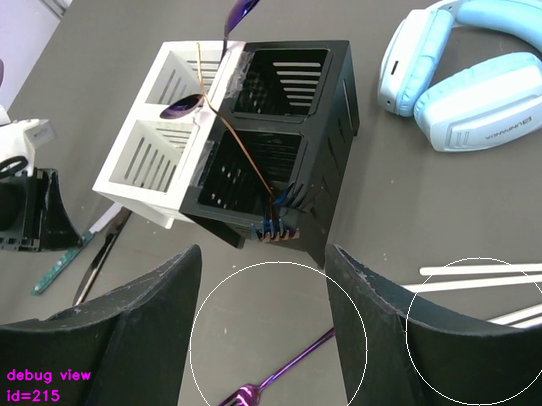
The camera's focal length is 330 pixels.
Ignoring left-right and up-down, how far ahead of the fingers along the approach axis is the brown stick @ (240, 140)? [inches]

6.6 inches

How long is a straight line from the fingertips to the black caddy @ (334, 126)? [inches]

7.5 inches

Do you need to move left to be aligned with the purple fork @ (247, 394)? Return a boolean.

true

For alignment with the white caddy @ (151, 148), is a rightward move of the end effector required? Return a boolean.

false

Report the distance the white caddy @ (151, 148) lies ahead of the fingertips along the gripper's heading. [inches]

8.1 inches

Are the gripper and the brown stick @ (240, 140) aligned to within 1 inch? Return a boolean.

false

